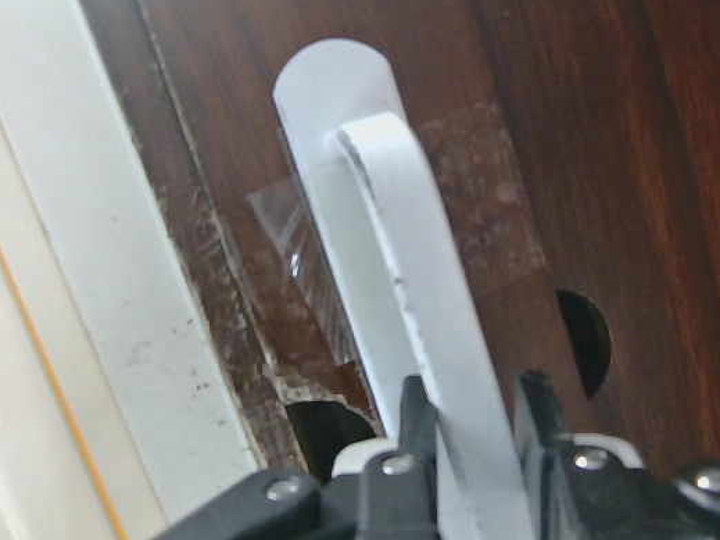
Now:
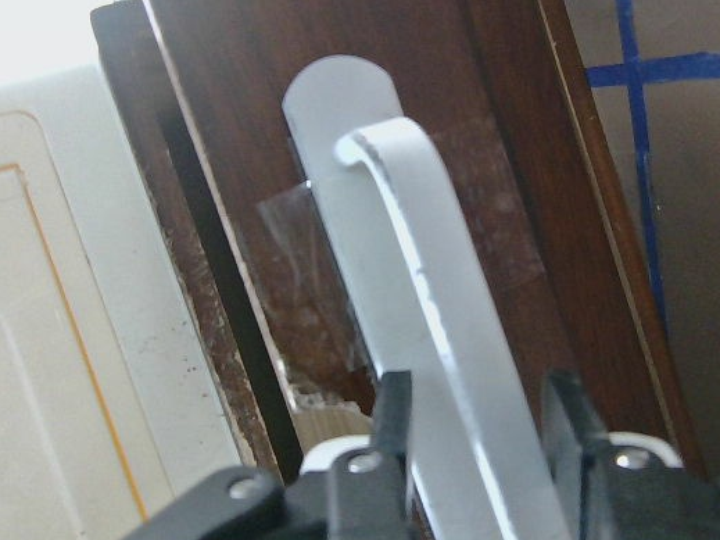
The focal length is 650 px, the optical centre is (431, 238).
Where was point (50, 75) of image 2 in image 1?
out of view
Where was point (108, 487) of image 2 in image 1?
out of view
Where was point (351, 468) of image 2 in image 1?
on the gripper
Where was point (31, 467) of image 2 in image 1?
out of view
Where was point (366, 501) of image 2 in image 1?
on the gripper
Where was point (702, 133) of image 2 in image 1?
out of view
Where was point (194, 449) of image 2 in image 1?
[209, 497]
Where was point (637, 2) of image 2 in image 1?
out of view
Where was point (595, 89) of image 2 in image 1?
out of view
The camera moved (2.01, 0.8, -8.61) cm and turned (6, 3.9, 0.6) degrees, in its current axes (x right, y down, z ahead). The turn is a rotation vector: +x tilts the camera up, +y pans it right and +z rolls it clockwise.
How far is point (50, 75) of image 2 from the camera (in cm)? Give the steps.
Same point in image 1: out of view, so can't triangulate
Depth ≈ 24.1 cm
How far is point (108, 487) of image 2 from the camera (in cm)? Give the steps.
Same point in image 1: out of view, so can't triangulate
Depth ≈ 24.0 cm
